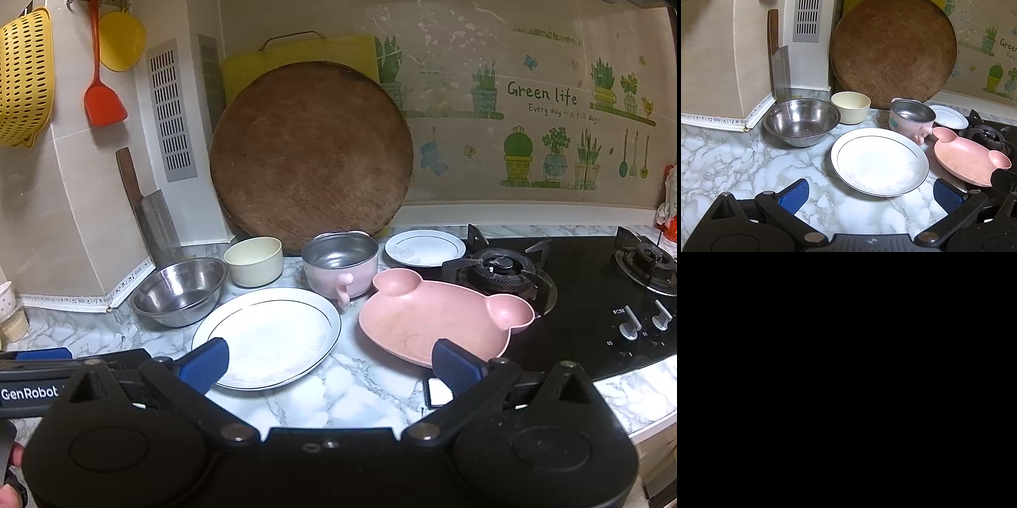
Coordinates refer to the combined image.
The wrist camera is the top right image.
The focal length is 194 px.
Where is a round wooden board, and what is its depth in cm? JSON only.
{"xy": [893, 49], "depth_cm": 51.3}
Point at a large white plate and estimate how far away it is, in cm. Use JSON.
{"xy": [879, 162], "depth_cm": 41.2}
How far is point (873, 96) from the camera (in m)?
0.604
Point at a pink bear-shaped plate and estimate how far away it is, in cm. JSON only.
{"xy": [970, 158], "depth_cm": 46.0}
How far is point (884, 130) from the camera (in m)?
0.473
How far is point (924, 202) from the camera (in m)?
0.347
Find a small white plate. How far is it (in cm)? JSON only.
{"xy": [950, 117], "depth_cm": 64.2}
